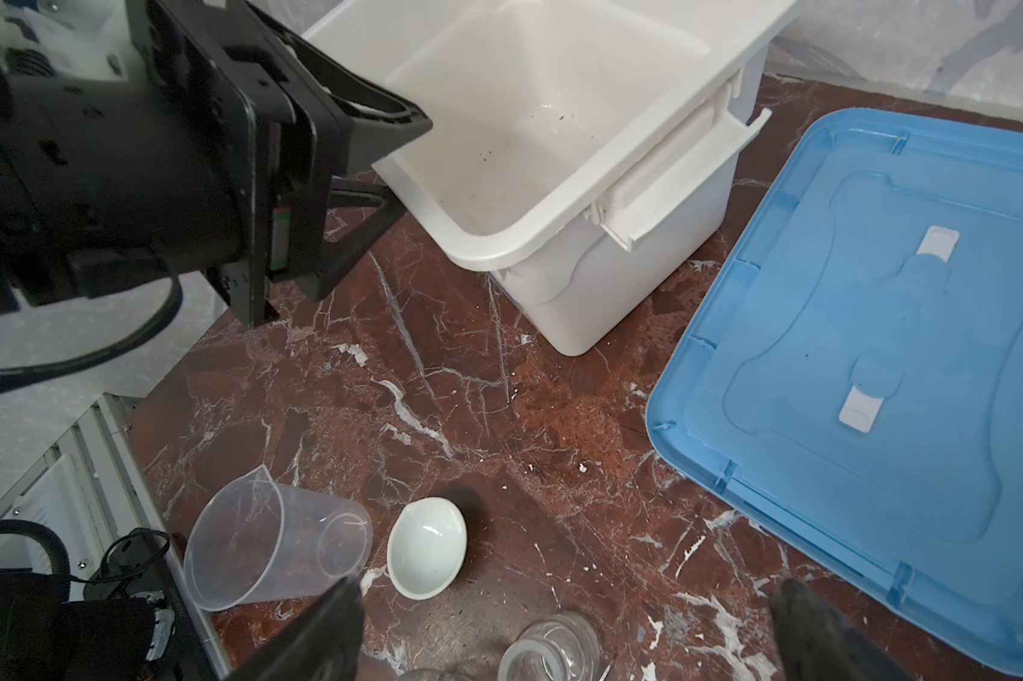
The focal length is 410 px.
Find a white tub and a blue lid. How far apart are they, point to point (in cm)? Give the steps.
White tub: pixel (587, 199), depth ≈ 19.1 cm
Blue lid: pixel (905, 389), depth ≈ 27.1 cm
Gap across the image ≈ 23.4 cm
Depth gap = 27.1 - 19.1 = 8.0 cm
Distance = sqrt(gap across the image^2 + depth gap^2) = sqrt(23.4^2 + 8.0^2) = 24.7 cm
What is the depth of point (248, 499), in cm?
28.1
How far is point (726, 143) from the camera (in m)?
0.227
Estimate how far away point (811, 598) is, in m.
0.082
